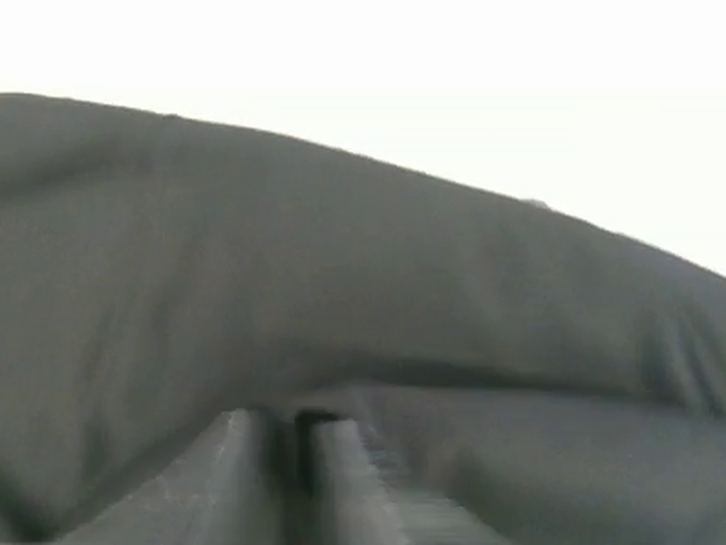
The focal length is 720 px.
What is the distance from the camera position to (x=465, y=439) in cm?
20.0

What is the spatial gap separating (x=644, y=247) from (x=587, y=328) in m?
0.03

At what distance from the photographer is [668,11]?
0.687 feet

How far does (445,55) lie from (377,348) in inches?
3.24

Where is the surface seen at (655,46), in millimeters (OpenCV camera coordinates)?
(79, -61, 210)

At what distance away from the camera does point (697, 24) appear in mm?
210

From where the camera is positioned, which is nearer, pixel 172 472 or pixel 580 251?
pixel 172 472

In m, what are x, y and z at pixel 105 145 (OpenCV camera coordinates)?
(-0.070, -0.034, 0.193)

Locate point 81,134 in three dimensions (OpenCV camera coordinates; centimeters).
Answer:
(-7.6, -3.7, 19.1)

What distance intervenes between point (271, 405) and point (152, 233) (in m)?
0.06

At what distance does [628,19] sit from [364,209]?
3.47 inches

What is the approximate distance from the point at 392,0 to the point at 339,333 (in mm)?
91

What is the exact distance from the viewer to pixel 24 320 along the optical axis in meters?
0.20

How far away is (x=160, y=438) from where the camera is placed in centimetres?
20.0

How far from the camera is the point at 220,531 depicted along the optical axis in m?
0.10

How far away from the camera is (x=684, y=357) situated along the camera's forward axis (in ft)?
0.66

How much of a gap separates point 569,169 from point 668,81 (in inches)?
1.38

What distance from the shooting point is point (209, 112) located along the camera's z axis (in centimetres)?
20.2

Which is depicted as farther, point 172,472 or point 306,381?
point 306,381

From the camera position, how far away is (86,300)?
0.20 metres
